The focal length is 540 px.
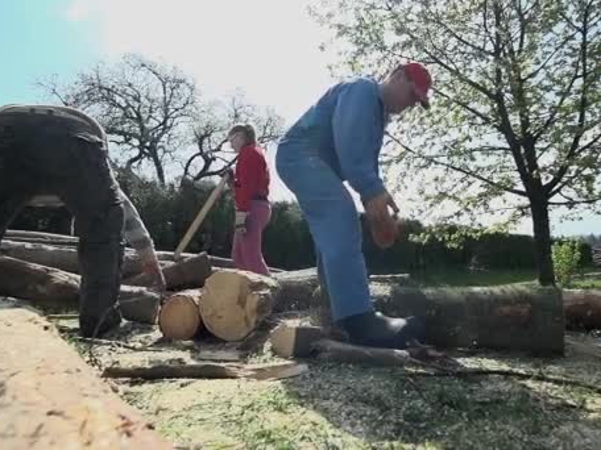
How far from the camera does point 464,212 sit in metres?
8.49

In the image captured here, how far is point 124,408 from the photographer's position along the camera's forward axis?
1.22 meters

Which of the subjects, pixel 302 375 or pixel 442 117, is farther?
pixel 442 117

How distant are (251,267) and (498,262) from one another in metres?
17.0

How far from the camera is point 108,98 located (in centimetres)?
2716

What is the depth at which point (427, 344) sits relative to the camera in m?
3.34

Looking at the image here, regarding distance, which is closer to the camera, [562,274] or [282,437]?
[282,437]

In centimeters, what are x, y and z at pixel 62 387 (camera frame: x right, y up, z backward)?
(-55, -38, -127)

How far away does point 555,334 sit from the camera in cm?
321

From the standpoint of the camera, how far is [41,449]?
91 centimetres

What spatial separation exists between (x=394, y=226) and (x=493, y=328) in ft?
3.56

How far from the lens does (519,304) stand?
3277 millimetres

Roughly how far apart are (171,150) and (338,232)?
90.2 feet

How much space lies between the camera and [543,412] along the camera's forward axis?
6.69ft

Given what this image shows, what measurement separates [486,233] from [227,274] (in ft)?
20.3

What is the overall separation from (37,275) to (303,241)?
37.1 feet

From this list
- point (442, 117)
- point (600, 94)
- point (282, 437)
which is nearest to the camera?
point (282, 437)

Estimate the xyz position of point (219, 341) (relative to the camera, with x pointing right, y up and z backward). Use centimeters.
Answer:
(-55, -79, -367)

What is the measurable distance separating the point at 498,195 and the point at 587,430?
6.75 metres

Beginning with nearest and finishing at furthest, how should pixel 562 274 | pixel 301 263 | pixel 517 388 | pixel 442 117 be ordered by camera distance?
pixel 517 388 < pixel 442 117 < pixel 562 274 < pixel 301 263

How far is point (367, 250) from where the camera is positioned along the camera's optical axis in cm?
1595

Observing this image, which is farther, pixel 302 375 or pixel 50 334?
pixel 302 375

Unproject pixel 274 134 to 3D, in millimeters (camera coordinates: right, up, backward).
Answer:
(-1470, 5224, -31046)
